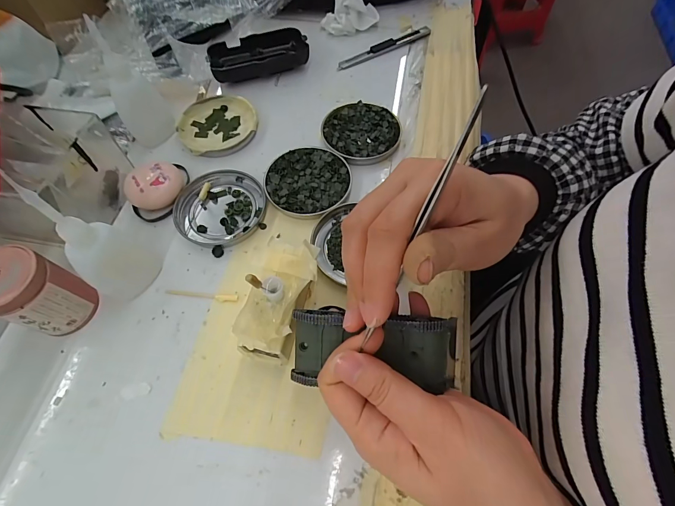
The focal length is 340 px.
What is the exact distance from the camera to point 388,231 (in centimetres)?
14.8

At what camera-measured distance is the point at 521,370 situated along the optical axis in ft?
0.82

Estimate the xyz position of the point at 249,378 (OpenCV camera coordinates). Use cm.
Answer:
(-6.3, 8.9, 24.2)

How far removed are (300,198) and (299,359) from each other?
15.0cm

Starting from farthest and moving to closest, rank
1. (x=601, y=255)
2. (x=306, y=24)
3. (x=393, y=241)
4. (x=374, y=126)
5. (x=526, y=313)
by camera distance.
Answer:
(x=306, y=24) > (x=374, y=126) > (x=526, y=313) > (x=601, y=255) > (x=393, y=241)

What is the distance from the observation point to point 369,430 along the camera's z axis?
0.561 feet

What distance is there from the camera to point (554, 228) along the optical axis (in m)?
0.24

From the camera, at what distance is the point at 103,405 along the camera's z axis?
0.24m

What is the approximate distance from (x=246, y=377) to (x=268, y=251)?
91 millimetres

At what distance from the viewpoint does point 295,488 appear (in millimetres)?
212

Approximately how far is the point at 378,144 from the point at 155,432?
0.30 meters

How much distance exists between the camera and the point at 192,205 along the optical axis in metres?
0.31

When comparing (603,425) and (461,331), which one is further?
(461,331)

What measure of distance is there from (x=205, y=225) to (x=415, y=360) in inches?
8.37

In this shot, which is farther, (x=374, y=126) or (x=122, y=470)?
(x=374, y=126)

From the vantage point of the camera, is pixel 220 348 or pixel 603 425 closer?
pixel 603 425

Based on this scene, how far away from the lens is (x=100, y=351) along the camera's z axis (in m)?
0.25

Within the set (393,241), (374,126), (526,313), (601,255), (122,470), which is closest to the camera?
(393,241)

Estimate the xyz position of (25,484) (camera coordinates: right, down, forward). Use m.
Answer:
(-0.197, 0.146, 0.215)

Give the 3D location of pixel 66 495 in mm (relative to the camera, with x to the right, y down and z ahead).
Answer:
(-167, 150, 211)

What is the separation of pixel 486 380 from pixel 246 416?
20.9 centimetres

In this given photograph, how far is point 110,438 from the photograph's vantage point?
0.740 ft

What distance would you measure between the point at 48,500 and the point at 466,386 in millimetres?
276
